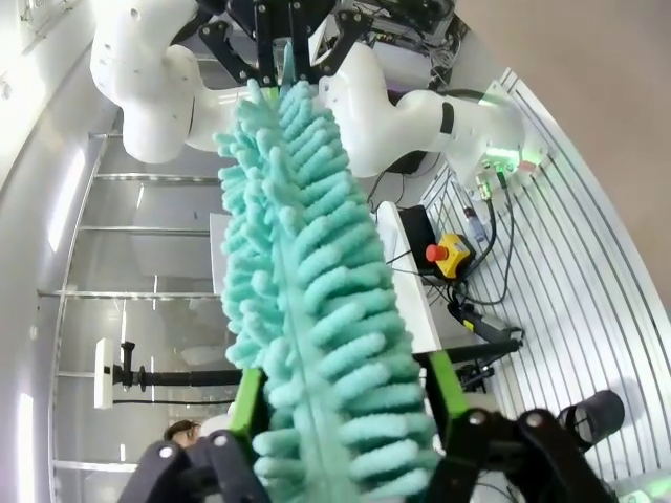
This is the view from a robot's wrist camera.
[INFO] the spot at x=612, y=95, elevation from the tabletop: 149 mm
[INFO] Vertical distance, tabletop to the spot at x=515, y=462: 514 mm
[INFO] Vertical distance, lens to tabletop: 593 mm
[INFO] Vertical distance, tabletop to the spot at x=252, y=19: 568 mm
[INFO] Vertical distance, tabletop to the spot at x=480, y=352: 187 mm
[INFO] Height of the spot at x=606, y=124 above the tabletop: 147 mm
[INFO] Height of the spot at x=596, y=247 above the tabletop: 0 mm
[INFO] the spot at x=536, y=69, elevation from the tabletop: 146 mm
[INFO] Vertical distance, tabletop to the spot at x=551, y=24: 147 mm
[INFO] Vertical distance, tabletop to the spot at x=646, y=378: 0 mm
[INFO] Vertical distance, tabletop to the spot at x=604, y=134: 148 mm
